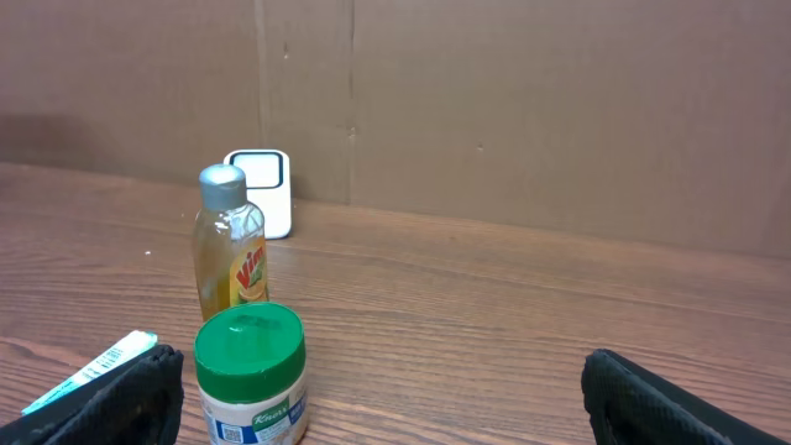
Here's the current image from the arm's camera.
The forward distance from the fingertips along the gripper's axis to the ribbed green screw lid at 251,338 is 4.8in.
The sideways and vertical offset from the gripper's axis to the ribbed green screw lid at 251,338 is 3.4in to the left and 3.8in down.
